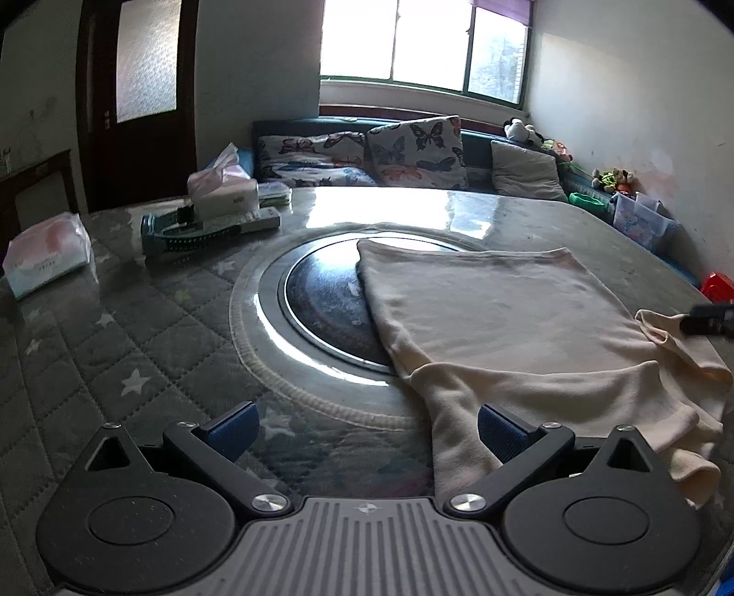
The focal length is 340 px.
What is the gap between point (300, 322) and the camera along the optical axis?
10.52 inches

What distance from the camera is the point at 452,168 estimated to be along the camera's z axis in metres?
1.942

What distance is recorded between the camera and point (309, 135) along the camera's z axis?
1.767m

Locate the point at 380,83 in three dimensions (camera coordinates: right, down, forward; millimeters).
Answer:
(83, -1933, 2266)

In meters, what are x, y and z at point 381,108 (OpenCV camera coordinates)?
(0.089, -1.560, 2.144)

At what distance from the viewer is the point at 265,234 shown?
391 mm

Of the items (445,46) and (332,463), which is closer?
(332,463)

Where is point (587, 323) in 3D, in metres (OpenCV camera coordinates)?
(0.213, 0.001, 0.284)

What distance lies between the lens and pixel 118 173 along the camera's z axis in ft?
5.670

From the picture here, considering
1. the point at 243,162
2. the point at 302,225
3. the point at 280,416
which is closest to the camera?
the point at 280,416

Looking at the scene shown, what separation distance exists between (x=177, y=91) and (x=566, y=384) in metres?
2.471

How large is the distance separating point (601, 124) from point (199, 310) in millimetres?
2959

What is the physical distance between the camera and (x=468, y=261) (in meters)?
0.373

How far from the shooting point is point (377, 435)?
7.22 inches

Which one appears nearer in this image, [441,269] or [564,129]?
[441,269]

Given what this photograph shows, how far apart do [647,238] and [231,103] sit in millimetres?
2667

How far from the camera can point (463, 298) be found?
307 millimetres

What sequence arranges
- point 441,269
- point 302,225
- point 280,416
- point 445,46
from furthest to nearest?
point 445,46 → point 302,225 → point 441,269 → point 280,416

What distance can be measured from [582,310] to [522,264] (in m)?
0.097

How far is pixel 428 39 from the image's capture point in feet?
7.123

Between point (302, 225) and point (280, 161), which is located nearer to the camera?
point (302, 225)

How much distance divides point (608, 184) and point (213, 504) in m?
2.707

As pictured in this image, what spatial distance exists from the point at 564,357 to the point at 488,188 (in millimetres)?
2169
